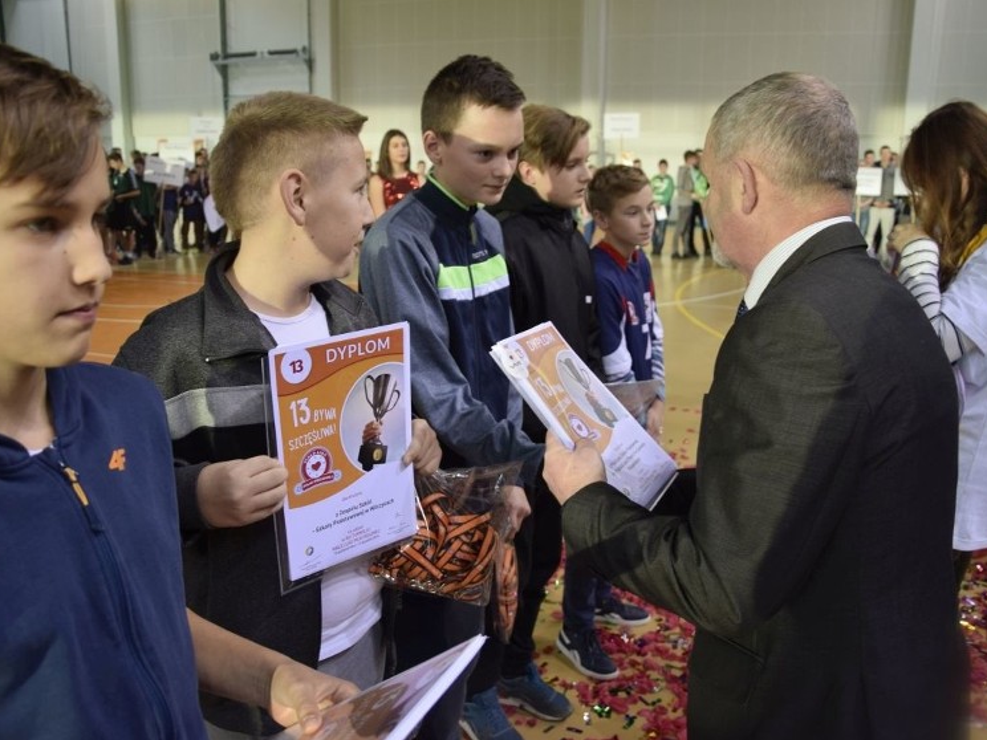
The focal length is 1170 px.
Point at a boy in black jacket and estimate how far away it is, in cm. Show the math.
Location: (572, 312)
Edges: (551, 110), (551, 715)
Size in the image = 715 - 110 = 605 px
Physical size ≈ 146.3 cm
Distance from the camera = focal length · physical size / size in the image = 1170 · 146.3 / 605 = 282.9 cm
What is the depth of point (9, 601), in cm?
117.7
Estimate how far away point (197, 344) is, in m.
1.710
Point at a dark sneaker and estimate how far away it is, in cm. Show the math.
Location: (533, 695)
Edges: (500, 680), (569, 712)
Size in the image = √((569 - 500)² + (712 - 680)²) = 76 px
Physical size ≈ 18.3 cm
Distance from the camera = focal length · physical size / size in the image = 1170 · 18.3 / 76 = 281.7 cm
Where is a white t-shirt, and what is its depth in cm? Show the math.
Location: (349, 576)
Edges: (299, 316), (352, 645)
Size in the image = √((352 - 299)² + (645 - 316)²) = 333 px
Physical size ≈ 52.5 cm
Distance from the camera = focal length · physical size / size in the image = 1170 · 52.5 / 333 = 184.5 cm
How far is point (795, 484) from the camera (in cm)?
152.2
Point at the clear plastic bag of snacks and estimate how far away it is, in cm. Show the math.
Location: (453, 535)
Edges: (417, 589), (500, 464)
Size in the image = √((500 - 417)² + (589 - 464)²) = 150 px
Physical size ≈ 25.0 cm
Distance from the camera = focal length · physical size / size in the image = 1170 · 25.0 / 150 = 195.0 cm
